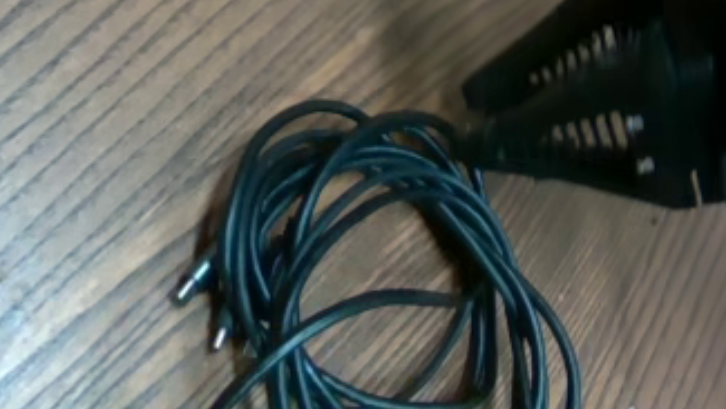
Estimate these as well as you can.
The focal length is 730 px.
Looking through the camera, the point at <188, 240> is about 23.3 centimetres away.
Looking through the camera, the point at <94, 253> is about 21.5 centimetres away.
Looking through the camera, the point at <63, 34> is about 22.3 centimetres away.
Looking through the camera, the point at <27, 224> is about 20.5 centimetres away.
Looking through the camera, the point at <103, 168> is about 22.2 centimetres away.
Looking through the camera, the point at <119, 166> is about 22.5 centimetres away.
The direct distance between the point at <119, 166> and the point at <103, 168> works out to 0.5 centimetres.
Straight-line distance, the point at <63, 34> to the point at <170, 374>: 11.3 centimetres.
